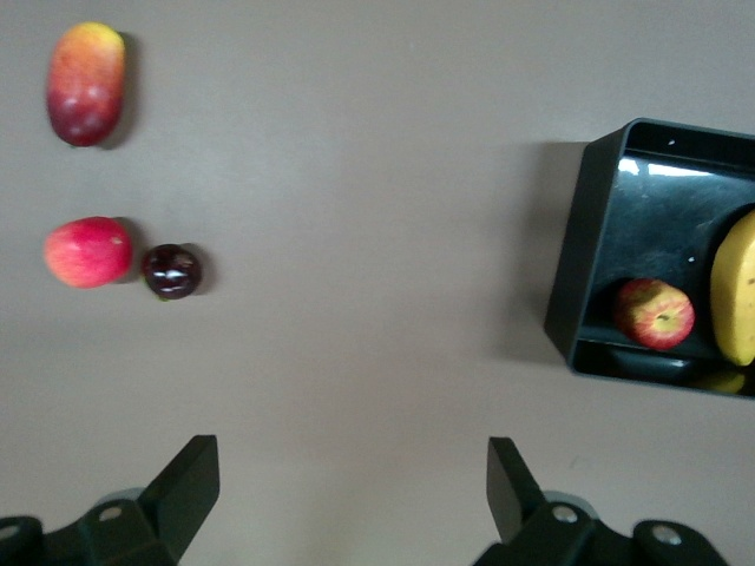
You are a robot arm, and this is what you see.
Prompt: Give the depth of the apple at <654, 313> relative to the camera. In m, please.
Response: about 0.464 m

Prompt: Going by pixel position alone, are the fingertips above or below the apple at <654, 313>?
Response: below

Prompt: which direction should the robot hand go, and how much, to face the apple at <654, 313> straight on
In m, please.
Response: 0.289 m right, 0.010 m up

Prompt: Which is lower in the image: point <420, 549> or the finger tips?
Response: point <420, 549>

